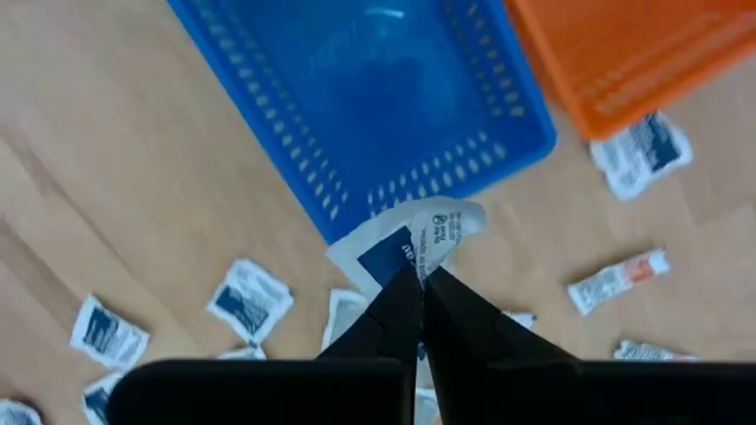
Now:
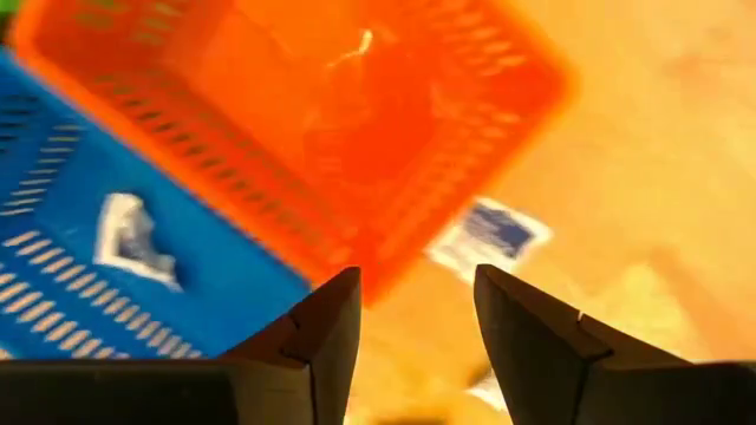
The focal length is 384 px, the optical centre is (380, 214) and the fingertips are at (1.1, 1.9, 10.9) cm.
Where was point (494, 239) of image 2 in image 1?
[649, 151]
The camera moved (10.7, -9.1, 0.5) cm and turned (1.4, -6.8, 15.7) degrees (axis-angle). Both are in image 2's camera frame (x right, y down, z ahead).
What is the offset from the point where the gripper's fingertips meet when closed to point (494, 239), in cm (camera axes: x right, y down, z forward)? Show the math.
In image 1: (649, 151)
Lens distortion: small
With the camera's turn undone = (649, 151) rotated by (-1.4, 6.8, -15.7) degrees = (691, 72)
Parallax in x = 691 − 494 = 197 px
Pixels from centre = 691 − 380 = 311 px
Depth = (focal length × move right − pixels from centre × move ahead) ÷ parallax = (384 × 10.7 − 311 × 0.5) ÷ 197 = (4108.8 − 155.5) ÷ 197 = 3953.3 ÷ 197 = 20.1 cm
Right of the camera = (x − centre x) × depth ÷ focal length = (494 − 380) × 20.1 ÷ 384 = 6.0 cm
Down from the camera = (y − centre y) × depth ÷ focal length = (239 − 214) × 20.1 ÷ 384 = 1.3 cm
From the fingertips = (right, down, depth) − fingertips = (6.0, 1.3, 20.1) − (1.1, 1.9, 10.9) = (4.9, -0.6, 9.2) cm
Between the fingers? no
